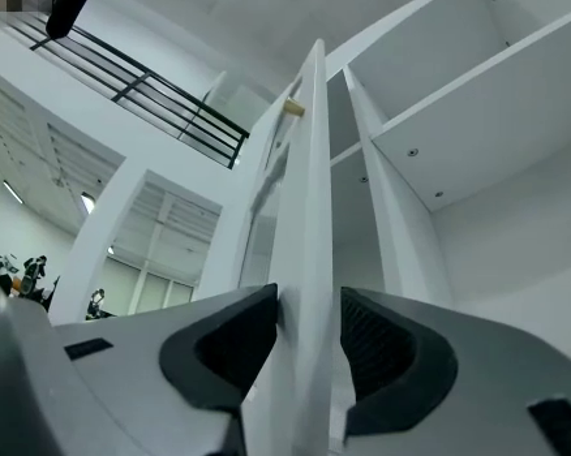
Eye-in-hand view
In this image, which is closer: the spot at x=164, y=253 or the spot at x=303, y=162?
The spot at x=303, y=162
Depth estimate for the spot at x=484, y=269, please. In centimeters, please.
22.6 centimeters
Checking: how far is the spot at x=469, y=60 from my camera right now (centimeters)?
23.6 centimeters
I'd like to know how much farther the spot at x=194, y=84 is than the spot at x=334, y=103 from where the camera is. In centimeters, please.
214.7 centimeters
